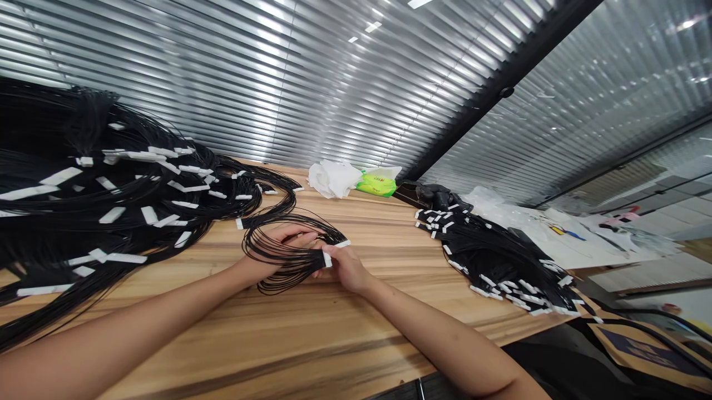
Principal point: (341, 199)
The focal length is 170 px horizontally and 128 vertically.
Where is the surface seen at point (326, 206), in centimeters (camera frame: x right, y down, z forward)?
(-4.0, 2.5, 45.2)

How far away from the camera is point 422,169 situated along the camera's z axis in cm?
69.9

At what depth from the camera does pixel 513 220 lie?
0.747 metres

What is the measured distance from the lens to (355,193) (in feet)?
1.824

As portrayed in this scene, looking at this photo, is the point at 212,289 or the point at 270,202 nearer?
the point at 212,289

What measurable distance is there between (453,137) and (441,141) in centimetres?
3.8

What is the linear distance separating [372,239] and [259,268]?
0.254m

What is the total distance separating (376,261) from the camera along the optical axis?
0.360 meters

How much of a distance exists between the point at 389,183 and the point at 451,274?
362mm

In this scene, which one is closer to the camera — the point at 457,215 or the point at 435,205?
the point at 457,215

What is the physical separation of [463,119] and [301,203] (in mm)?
601

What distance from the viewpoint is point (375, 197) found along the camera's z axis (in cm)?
58.6

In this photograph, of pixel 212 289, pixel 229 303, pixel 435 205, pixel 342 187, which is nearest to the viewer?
pixel 212 289

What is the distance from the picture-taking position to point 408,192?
0.611 metres

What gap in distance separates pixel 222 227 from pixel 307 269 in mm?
196

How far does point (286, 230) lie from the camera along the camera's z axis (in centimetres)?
25.1

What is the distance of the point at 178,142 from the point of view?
0.809 ft

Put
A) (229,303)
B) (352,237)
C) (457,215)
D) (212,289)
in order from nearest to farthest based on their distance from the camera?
1. (212,289)
2. (229,303)
3. (352,237)
4. (457,215)

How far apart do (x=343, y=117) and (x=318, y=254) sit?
6.575 meters

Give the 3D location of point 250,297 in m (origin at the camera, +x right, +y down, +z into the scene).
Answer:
(-0.123, 0.176, 0.234)

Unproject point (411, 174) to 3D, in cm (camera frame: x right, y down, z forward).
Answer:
(28.8, -13.5, 73.0)

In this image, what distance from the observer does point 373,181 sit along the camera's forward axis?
22.76 inches

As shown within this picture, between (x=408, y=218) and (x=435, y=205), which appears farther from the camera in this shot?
(x=435, y=205)
